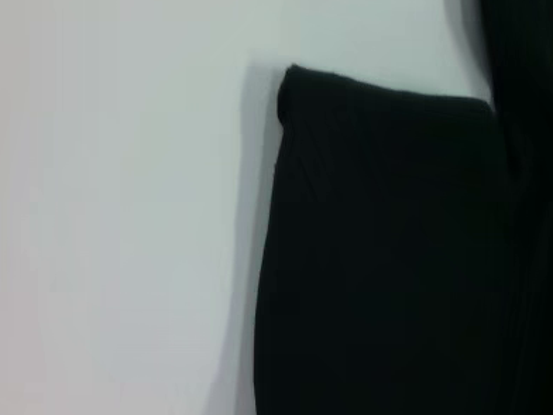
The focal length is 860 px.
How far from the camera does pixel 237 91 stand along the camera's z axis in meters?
0.247

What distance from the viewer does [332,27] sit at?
26.7 centimetres

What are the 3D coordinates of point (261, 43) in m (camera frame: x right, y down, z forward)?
(-0.004, -0.049, 0.255)

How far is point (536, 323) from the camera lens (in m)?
0.271

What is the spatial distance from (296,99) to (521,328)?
0.100m

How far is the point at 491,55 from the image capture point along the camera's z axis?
29.1 centimetres

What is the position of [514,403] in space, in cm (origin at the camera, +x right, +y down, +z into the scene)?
(7.3, 6.0, 26.6)

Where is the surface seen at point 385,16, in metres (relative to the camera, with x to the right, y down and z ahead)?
(0.035, -0.062, 0.276)

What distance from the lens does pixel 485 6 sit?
11.69 inches

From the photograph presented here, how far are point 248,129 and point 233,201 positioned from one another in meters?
0.022

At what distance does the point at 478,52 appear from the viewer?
0.292 metres

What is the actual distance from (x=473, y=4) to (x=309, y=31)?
0.069 m

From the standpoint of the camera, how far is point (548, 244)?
0.279 metres

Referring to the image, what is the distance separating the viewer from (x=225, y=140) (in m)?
0.243

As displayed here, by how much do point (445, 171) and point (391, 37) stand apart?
4.7 cm

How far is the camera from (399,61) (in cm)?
27.5

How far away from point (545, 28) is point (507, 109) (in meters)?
0.038
